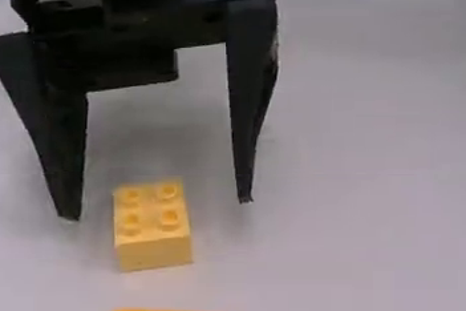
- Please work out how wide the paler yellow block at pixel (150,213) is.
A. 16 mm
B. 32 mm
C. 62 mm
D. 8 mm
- B. 32 mm
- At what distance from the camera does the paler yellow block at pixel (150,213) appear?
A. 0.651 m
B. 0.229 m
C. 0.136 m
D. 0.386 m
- B. 0.229 m
